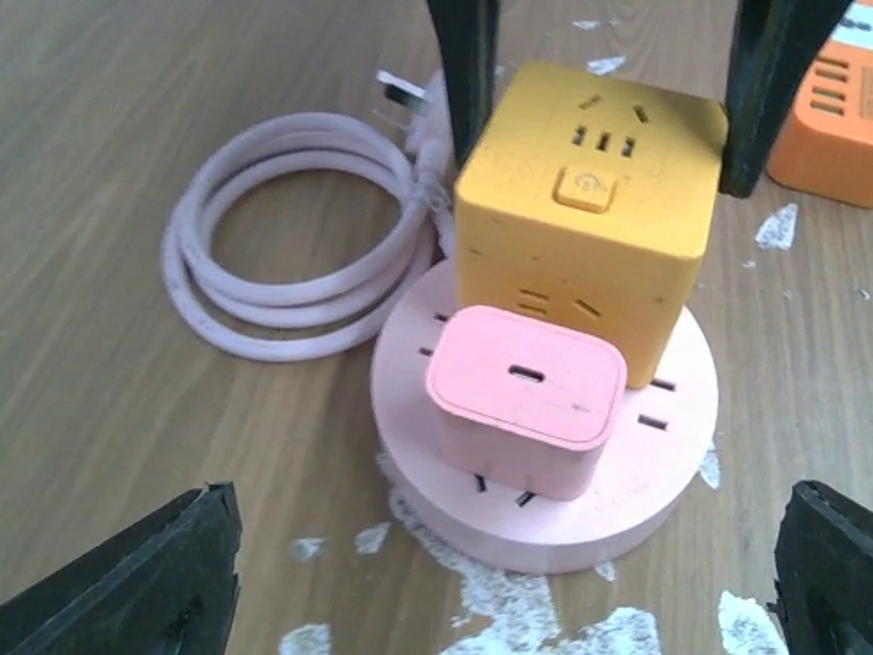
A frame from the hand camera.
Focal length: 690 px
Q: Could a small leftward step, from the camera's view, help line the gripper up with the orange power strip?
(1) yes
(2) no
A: 2
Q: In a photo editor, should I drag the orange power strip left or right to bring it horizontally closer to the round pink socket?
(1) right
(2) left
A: 2
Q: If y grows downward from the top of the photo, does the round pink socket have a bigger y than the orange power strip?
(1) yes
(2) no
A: 1
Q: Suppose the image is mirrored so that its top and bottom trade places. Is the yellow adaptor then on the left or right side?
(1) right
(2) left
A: 1
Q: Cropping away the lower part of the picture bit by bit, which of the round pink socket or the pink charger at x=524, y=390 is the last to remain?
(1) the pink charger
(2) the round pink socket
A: 1
